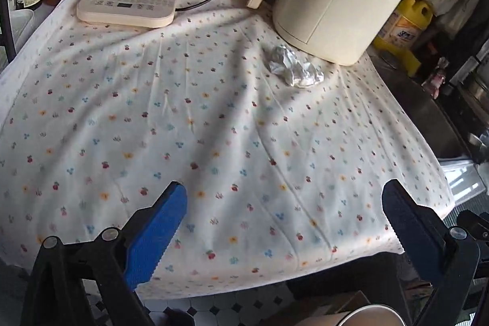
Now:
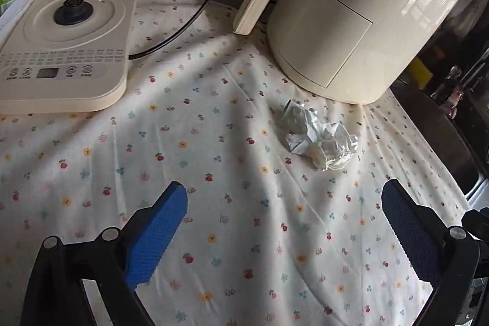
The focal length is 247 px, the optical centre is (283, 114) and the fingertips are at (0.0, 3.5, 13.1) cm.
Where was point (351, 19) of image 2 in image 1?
out of view
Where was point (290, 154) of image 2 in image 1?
[270, 73]
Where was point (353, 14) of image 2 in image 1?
out of view
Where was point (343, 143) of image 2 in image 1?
[309, 72]
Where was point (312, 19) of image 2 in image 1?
out of view
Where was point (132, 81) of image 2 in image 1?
[176, 20]
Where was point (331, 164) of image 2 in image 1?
[298, 83]
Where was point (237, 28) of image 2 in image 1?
[249, 3]
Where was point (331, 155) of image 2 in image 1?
[297, 76]
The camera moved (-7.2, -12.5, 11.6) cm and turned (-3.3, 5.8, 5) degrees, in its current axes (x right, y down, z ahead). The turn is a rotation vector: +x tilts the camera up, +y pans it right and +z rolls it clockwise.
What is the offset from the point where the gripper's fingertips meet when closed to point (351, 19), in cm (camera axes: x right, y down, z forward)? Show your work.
Match in image 1: out of view, so can't triangulate
Depth ≈ 26.2 cm
Right of the camera ≈ 7.8 cm
Down from the camera ≈ -10.9 cm
Offset = (right, down, depth) - fingertips = (7.8, -10.9, 26.2) - (0.0, 3.5, 13.1) = (7.8, -14.4, 13.1) cm
If I closed now, would that point be between the fingertips? no
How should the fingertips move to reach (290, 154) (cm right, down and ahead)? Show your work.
Match in image 1: (270, 73)
Lens distortion: small
Without the rotation = (270, 73) rotated by (3.3, -5.8, -5) degrees = (240, 60)
Shift in y = 60 - 154 = -94 px
Pixels from centre = 60 - 114 = -54 px
Depth = (focal length × move down - pixels from centre × move ahead) / shift = (247 × (-12.5) - (-54) × 11.6) / (-94) = (-3087.5 - (-626.4)) / (-94) = -2461.1 / (-94) = 26.2 cm
Right of the camera = (x - centre x) × depth / focal length = (290 - 283) × 26.2 / 247 = 0.7 cm
Down from the camera = (y - centre y) × depth / focal length = (154 - 114) × 26.2 / 247 = 4.2 cm
Offset = (right, down, depth) - fingertips = (0.7, 4.2, 26.2) - (0.0, 3.5, 13.1) = (0.7, 0.7, 13.1) cm
If I closed now, would that point be between the fingertips? no
